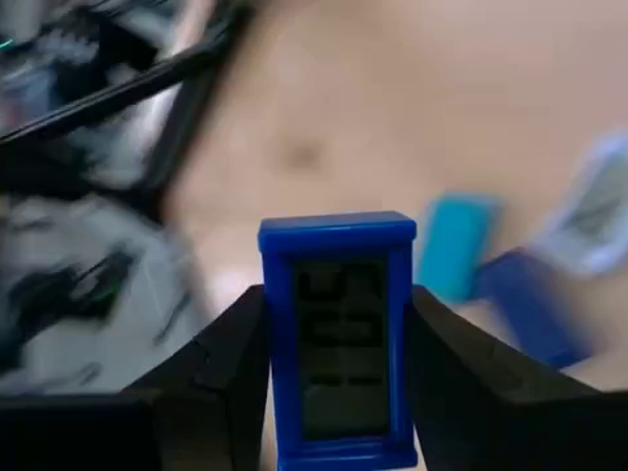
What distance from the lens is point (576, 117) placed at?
0.718 feet

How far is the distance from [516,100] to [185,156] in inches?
16.06

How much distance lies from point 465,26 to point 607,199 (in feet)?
0.45

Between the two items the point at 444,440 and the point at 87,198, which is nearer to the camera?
the point at 444,440

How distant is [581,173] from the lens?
0.21 m

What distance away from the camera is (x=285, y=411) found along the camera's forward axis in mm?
96

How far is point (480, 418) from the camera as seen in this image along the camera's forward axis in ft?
0.21

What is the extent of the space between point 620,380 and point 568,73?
0.497 feet

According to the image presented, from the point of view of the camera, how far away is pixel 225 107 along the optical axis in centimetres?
47.2

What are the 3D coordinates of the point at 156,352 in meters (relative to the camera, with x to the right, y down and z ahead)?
(-0.206, 0.152, 0.545)

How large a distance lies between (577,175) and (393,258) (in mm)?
172

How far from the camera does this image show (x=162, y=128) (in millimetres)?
545

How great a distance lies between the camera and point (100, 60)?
5.416 ft

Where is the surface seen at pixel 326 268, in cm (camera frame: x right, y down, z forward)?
(0.3, 0.7, 9.4)

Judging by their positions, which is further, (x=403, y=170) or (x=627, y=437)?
(x=403, y=170)

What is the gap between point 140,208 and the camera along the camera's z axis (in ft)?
1.86

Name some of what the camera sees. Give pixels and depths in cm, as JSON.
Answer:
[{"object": "pale framed rectangle", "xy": [615, 198], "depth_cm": 20.4}]

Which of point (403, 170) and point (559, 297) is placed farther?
point (403, 170)
